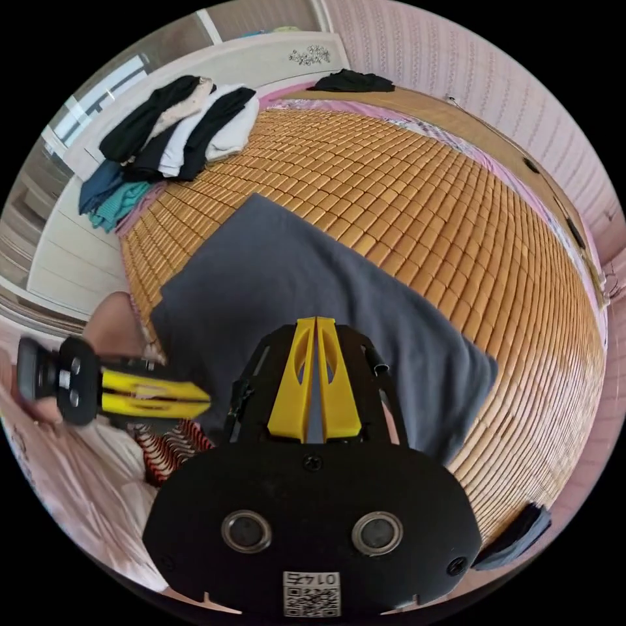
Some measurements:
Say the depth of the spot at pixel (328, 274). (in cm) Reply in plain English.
The spot at pixel (328, 274) sits about 24.1cm away.
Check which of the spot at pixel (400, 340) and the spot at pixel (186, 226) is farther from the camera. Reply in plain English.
The spot at pixel (186, 226) is deeper.
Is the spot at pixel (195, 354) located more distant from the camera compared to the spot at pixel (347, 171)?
No
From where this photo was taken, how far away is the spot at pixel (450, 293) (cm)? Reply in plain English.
Looks like 21.8cm.
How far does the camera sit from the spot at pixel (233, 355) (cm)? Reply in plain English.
Approximately 23.5cm.
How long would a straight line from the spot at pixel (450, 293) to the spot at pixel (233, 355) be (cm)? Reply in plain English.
Around 31.9cm.
